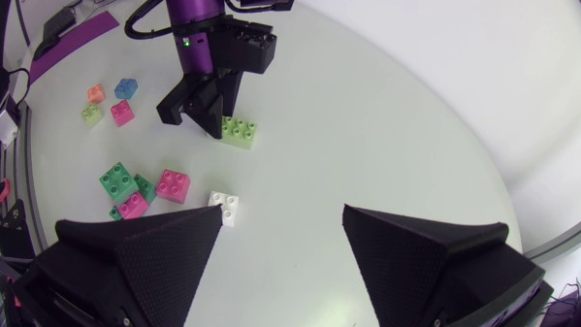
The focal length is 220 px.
The distance from the camera to the spot at [118, 40] minus the distance to the spot at [297, 235] comes out to 111 mm.
